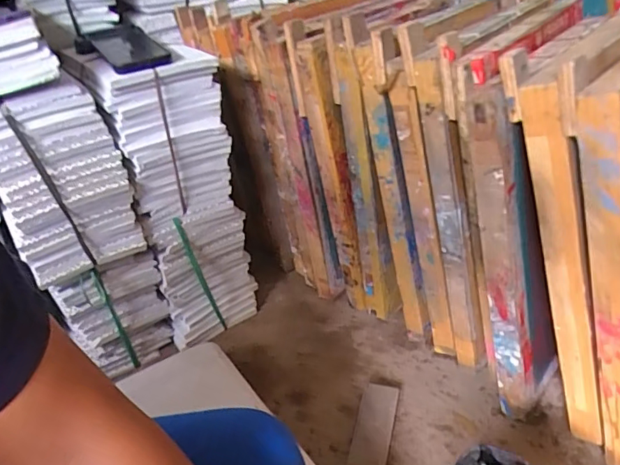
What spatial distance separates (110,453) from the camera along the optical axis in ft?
1.118

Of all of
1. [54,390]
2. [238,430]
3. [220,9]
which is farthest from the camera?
[220,9]

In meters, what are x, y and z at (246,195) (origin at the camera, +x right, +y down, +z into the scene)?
(-0.125, -0.072, 0.982)

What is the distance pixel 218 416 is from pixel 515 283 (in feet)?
1.208

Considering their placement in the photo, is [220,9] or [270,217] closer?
[220,9]

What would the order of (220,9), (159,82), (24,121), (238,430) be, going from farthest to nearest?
1. (220,9)
2. (159,82)
3. (24,121)
4. (238,430)

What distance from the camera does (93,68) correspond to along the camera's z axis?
25.54 inches

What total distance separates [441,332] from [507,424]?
0.154m

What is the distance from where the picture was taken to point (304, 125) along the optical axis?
2.489ft

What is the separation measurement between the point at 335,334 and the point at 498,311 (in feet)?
1.036

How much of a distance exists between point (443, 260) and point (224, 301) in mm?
389

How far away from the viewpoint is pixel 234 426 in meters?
0.505

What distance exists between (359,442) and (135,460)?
39.4cm

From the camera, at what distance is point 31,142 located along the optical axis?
0.606m

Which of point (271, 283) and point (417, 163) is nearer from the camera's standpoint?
point (417, 163)

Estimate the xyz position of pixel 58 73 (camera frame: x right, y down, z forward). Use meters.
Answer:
(-0.295, -0.186, 0.589)

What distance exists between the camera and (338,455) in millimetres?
689

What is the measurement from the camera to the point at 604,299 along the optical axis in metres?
0.527

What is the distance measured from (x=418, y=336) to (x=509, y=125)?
0.424 meters

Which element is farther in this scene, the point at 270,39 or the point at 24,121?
the point at 270,39

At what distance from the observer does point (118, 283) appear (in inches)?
29.52

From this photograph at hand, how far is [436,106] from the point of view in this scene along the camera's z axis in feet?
1.992

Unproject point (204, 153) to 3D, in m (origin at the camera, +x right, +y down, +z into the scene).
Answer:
(-0.156, -0.116, 0.744)
